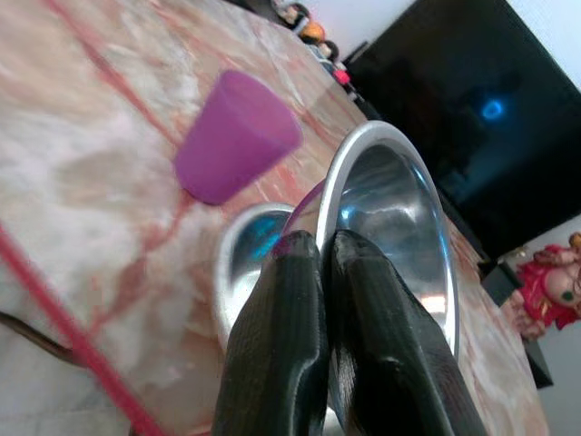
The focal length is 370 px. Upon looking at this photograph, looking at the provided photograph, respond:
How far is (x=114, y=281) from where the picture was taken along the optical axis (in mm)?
193

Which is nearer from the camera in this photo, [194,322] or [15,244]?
[15,244]

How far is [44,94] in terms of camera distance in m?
0.236

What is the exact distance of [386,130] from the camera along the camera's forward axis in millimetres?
139

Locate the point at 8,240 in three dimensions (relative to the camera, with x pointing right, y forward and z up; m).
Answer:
(-0.133, 0.169, -0.010)

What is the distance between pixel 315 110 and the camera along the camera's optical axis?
0.640 meters

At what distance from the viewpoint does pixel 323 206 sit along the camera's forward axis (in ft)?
0.322

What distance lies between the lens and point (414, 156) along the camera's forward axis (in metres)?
0.166

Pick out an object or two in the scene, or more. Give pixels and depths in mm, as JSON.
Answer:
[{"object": "purple cup", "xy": [234, 136], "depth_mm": 238}]

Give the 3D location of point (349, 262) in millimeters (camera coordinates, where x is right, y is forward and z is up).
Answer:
(12, 77, -9)

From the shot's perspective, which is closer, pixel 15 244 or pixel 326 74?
pixel 15 244

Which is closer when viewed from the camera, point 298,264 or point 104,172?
point 298,264

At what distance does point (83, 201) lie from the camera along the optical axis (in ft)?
0.683

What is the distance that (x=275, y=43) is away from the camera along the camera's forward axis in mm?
722

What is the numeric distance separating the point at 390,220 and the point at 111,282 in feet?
0.488

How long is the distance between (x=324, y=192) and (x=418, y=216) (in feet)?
0.334

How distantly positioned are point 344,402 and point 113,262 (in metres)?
0.170

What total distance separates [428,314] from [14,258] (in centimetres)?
18.5
